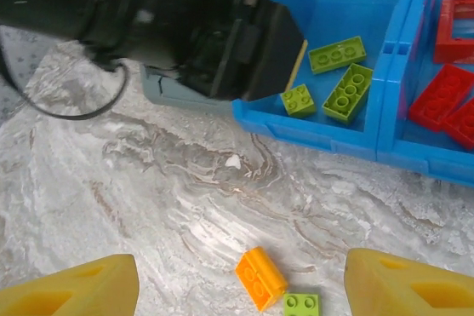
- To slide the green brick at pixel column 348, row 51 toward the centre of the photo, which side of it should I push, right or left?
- right
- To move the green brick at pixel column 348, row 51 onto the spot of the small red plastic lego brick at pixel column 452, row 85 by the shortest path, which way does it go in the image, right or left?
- right
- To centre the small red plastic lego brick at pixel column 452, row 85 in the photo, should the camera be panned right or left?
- right
